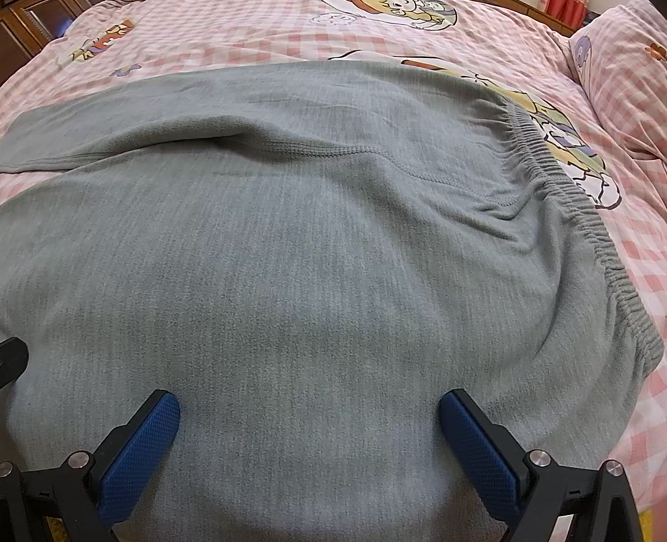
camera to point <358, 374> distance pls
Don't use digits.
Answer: four inches
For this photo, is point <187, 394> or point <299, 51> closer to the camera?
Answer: point <187, 394>
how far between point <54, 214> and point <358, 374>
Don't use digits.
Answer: seven inches
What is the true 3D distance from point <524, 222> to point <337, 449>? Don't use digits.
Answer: six inches
